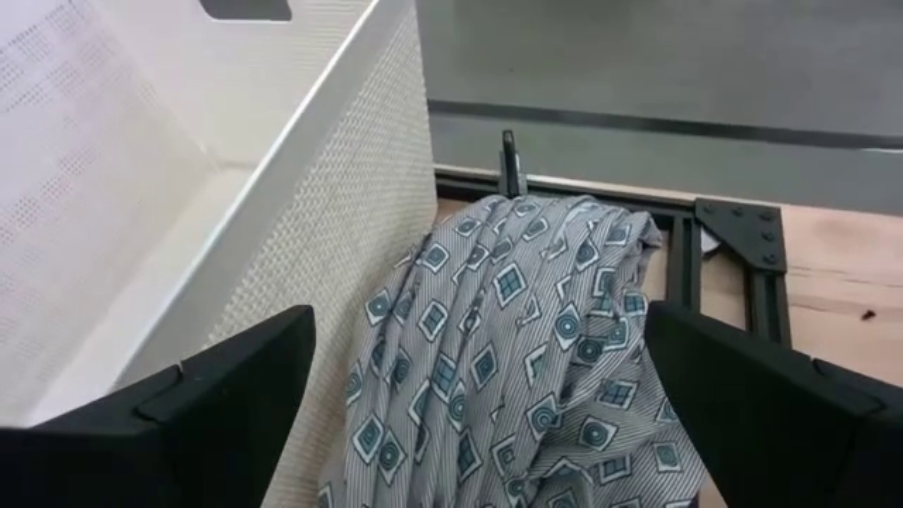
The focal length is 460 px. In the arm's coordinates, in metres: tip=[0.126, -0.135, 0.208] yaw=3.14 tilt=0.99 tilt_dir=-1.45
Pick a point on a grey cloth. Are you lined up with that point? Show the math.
Grey cloth: pixel (522, 352)
Where the gripper would land if lowered straight down: (523, 455)
Error right in the picture ~ 0.005 m
Error up in the picture ~ 0.043 m
Picture right, in the arm's axes = (cos(yaw), sin(yaw)) = (cos(3.14), sin(3.14)) = (-1.000, 0.002)
Picture up, in the arm's axes = (-sin(yaw), cos(yaw)) = (-0.002, -1.000)
Move = error right * picture right + error up * picture up = 0.005 * (-1.000, 0.002) + 0.043 * (-0.002, -1.000) = (-0.005, -0.043) m
New position = tip + move = (0.126, -0.135) + (-0.005, -0.043) = (0.121, -0.178) m
Distance to move = sqrt((-0.005)**2 + (-0.043)**2) = 0.043 m
Lined up (within 0.02 m)? 0.043 >= 0.02, so no
